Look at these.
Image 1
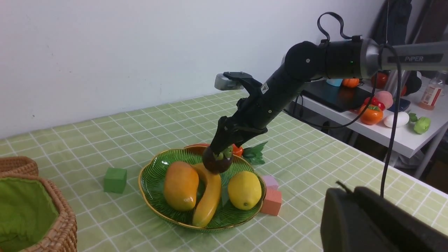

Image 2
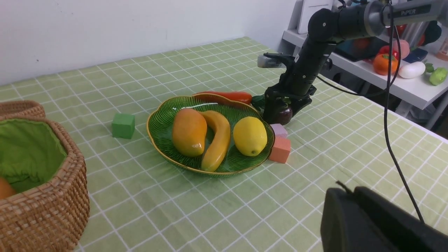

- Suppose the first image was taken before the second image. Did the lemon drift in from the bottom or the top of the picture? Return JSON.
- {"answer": "the bottom"}
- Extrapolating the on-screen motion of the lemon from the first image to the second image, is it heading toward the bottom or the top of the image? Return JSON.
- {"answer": "the top"}
